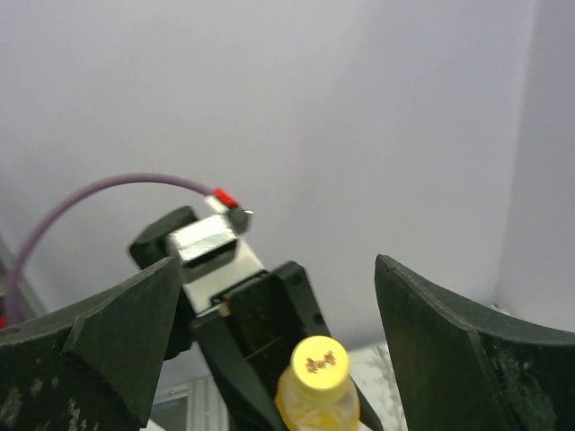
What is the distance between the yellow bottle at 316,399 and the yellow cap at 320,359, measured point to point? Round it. approx. 2 centimeters
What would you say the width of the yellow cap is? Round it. approx. 3 centimeters
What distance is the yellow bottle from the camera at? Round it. approx. 18 centimeters
